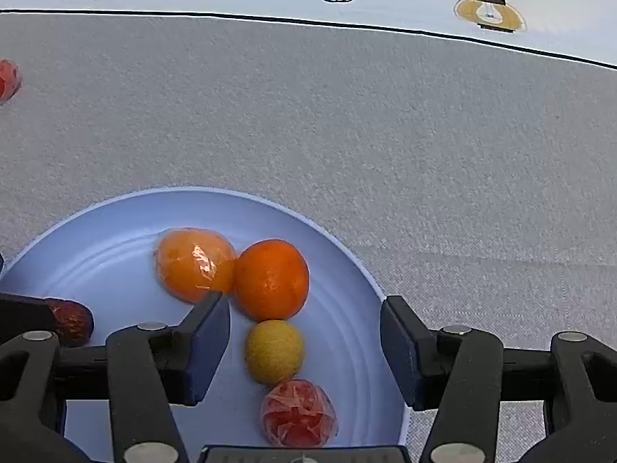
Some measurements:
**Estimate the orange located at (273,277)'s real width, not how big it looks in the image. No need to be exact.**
3 cm

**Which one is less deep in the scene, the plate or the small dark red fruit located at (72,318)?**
the small dark red fruit

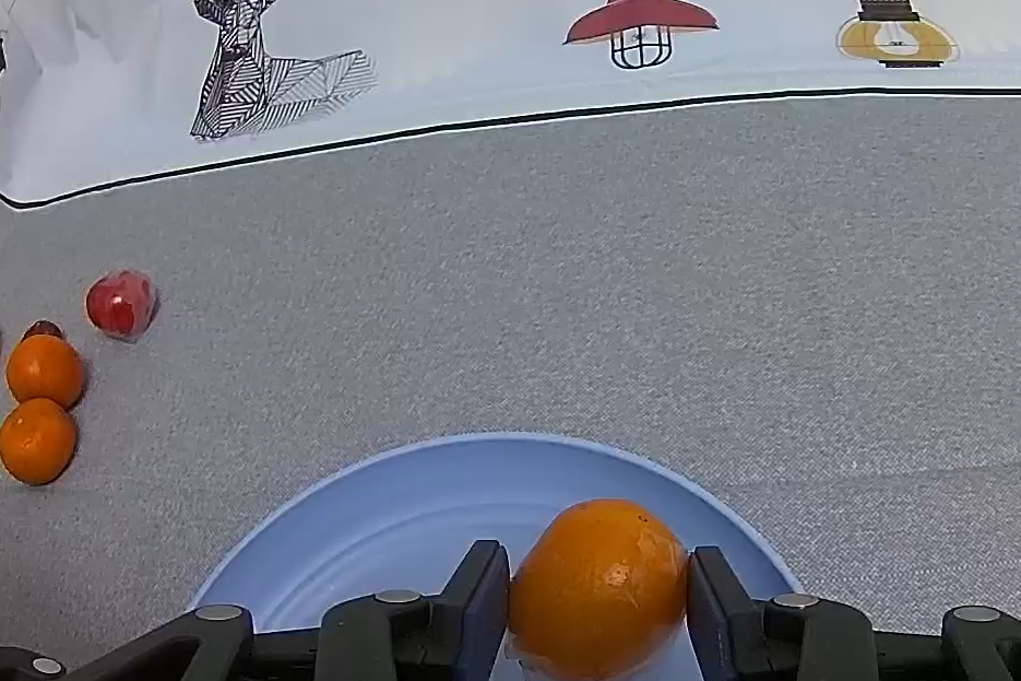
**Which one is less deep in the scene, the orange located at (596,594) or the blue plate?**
the orange

